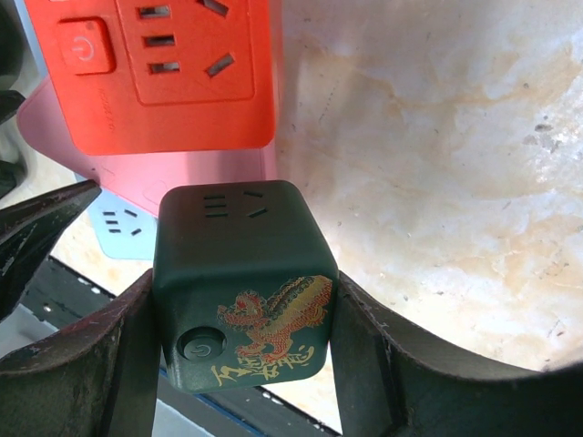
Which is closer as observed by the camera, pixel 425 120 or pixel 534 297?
pixel 425 120

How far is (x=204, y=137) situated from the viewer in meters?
0.106

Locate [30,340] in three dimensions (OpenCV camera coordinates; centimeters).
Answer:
(-34.2, 16.1, 48.6)

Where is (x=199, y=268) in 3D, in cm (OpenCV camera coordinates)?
(-2.6, 1.4, 11.0)

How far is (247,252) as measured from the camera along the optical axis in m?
0.116

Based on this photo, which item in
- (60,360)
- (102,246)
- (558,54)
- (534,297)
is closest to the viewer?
(60,360)

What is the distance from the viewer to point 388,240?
0.665 ft

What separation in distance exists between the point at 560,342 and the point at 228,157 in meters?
0.177

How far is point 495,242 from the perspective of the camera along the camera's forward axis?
18.1 cm

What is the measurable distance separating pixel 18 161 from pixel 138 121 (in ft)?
0.886

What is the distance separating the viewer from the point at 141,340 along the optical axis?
0.096 meters

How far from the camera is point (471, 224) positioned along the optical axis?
18.1 centimetres

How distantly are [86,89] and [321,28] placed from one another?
102 mm

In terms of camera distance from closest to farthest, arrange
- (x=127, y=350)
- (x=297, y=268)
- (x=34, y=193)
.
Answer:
(x=127, y=350), (x=297, y=268), (x=34, y=193)

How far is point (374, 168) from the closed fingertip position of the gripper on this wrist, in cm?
7.9

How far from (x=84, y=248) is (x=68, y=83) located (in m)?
0.269

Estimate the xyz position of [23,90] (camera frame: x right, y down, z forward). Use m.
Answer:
(-0.186, -0.089, 0.258)

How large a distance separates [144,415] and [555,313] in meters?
0.181

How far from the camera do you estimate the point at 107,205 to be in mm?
228

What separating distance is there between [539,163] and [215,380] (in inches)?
5.68

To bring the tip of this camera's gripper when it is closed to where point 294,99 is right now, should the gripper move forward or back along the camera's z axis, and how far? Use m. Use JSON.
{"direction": "forward", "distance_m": 0.036}

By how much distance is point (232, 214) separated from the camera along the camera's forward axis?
0.437 feet

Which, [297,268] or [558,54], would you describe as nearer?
[297,268]

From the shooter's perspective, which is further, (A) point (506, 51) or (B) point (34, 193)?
(B) point (34, 193)

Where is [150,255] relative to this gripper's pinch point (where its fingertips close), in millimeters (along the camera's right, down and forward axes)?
(-75, 2, 97)

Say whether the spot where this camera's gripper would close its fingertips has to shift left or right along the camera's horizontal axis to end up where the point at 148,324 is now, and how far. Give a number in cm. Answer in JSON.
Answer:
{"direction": "left", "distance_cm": 2.4}

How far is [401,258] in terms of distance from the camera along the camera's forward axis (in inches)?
8.04
